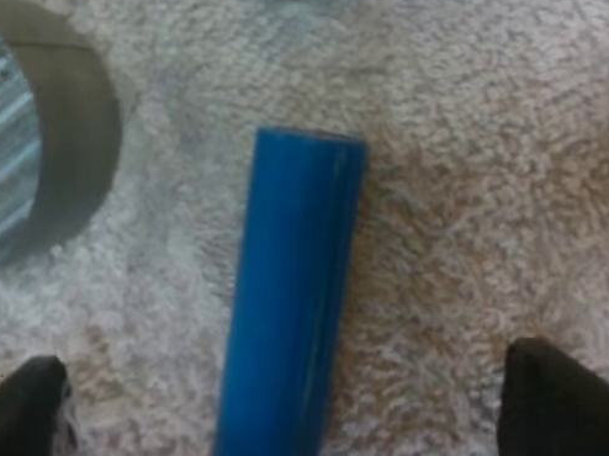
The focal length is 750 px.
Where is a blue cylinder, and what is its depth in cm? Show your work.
Location: (307, 175)
Edge pixels: (235, 289), (340, 304)
Apparent size = sqrt((340 - 235)^2 + (304 - 289)^2) = 106 px
Physical size ≈ 1.7 cm
Distance = focal length * physical size / apparent size = 750 * 1.7 / 106 = 12.0 cm
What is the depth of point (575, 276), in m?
0.12
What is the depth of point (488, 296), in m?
0.13
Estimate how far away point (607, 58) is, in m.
0.12
